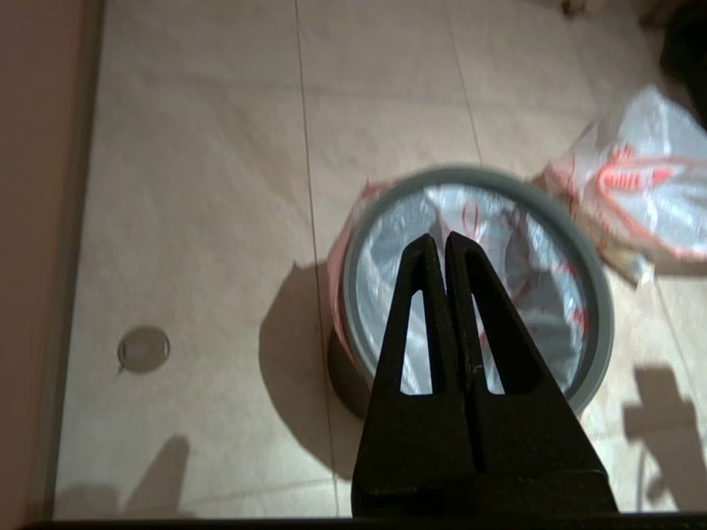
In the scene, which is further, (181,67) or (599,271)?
(181,67)

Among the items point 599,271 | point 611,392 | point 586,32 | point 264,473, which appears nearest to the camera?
point 599,271

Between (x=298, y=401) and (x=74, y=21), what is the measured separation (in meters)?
0.574

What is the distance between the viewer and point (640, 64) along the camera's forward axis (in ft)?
3.663

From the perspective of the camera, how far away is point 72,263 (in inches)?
24.31

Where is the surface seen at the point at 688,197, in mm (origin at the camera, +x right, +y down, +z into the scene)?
(565, -114, 756)

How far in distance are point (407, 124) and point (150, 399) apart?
0.604 metres

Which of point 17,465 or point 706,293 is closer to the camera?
point 17,465

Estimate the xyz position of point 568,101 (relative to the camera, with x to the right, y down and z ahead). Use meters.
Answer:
(0.461, -0.352, 0.992)

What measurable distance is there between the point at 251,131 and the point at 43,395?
1.528 ft

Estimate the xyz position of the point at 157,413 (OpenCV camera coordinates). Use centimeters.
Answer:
(-23.2, 17.6, 58.5)

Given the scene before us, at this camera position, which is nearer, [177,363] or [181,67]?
[177,363]

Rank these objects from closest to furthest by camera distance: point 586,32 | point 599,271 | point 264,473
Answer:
1. point 599,271
2. point 264,473
3. point 586,32

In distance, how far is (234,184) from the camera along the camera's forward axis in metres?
0.740

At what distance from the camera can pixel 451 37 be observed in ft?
3.258

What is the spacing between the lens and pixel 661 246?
728mm

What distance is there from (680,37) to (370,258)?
4.069 ft

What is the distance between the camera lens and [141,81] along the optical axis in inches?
30.68

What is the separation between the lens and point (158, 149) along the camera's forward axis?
0.736 metres

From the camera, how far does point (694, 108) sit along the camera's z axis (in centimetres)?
108.1

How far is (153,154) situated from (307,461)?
0.490m

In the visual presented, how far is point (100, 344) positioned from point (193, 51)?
50.7 centimetres

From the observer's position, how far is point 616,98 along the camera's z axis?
103.5 cm
